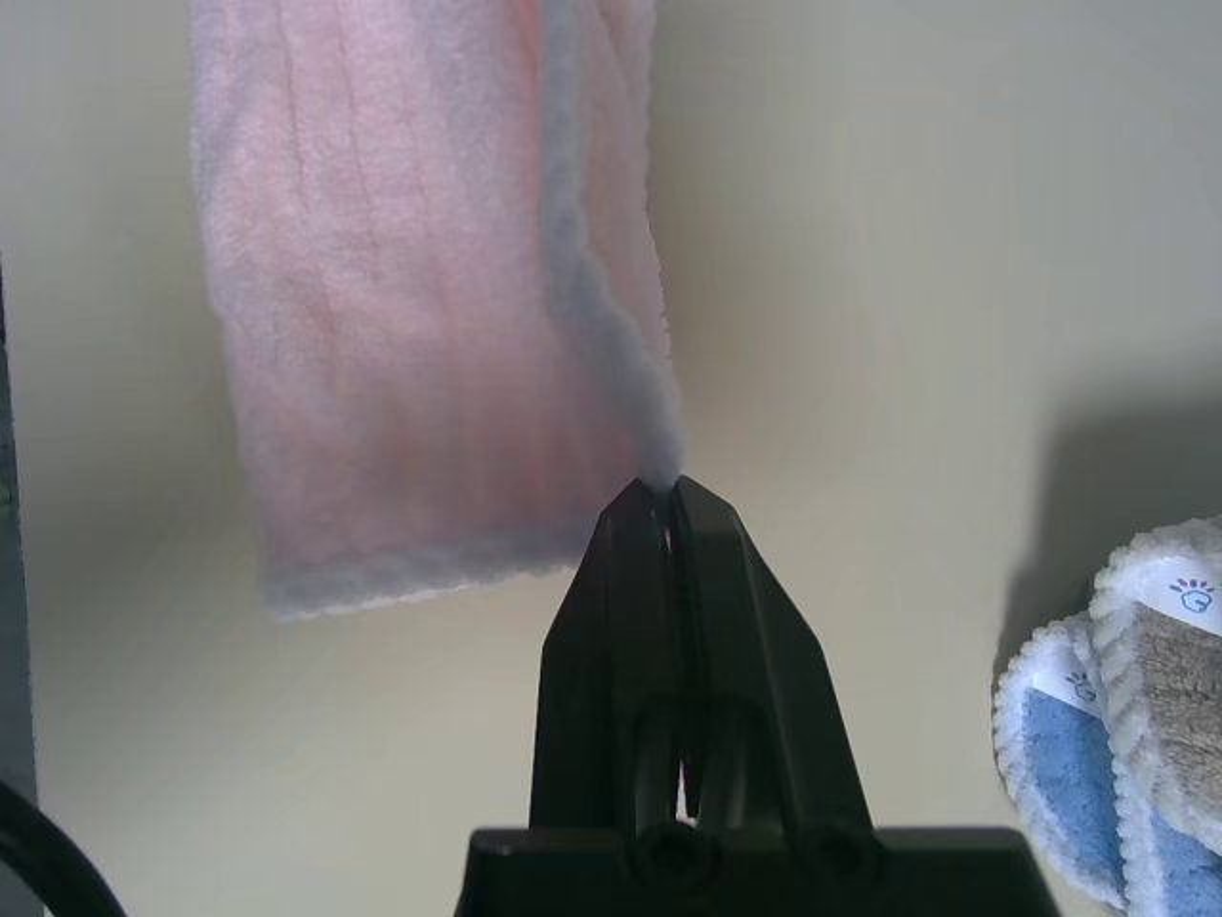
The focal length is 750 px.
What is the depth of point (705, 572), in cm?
9.6
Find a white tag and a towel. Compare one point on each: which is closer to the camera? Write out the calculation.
White tag: at (1177, 587), depth: about 19.1 cm
Towel: at (434, 287), depth: about 14.6 cm
Depths: 14.6 < 19.1
Closer: towel
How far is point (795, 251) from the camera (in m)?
0.195
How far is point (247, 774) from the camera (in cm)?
18.1
